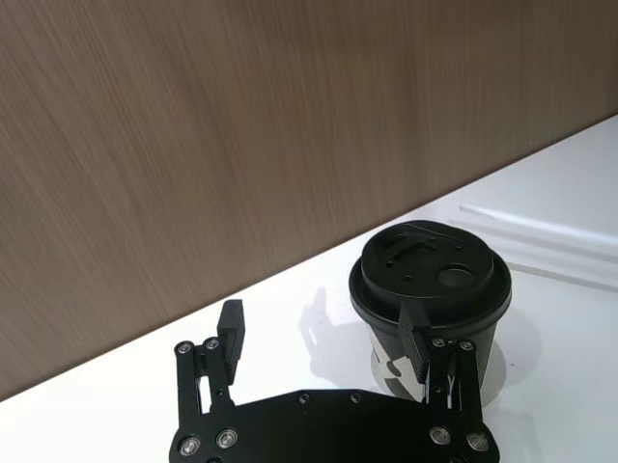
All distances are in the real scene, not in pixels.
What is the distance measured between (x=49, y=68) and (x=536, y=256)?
434mm

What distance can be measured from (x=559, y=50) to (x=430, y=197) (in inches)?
10.21

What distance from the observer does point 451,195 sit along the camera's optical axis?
497 mm

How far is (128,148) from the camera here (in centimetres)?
30.7

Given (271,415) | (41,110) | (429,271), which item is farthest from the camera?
(41,110)

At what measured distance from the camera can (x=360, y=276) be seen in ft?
0.722

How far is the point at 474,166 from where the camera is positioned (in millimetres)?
513

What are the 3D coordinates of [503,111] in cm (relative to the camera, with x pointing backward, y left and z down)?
(-49.4, -25.6, -16.0)

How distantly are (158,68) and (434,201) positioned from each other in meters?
0.353

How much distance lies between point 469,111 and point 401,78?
0.121 metres

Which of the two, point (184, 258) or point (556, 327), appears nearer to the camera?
point (556, 327)

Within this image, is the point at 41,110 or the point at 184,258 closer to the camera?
the point at 41,110

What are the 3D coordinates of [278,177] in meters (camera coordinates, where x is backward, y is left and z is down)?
(-0.381, 0.030, -0.056)

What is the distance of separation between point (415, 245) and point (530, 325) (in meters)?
0.142

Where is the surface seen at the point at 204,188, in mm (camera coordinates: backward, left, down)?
(-351, 96, -41)

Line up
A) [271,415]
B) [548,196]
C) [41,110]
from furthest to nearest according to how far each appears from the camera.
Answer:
[548,196], [41,110], [271,415]

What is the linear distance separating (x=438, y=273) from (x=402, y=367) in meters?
0.059

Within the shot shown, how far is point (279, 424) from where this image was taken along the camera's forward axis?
11.8cm

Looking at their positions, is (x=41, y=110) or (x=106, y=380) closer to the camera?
(x=41, y=110)

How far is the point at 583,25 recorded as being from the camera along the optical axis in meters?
0.497

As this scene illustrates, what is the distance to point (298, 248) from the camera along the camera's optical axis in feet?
1.407

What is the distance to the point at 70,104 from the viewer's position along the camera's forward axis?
277mm

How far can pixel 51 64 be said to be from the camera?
0.861ft
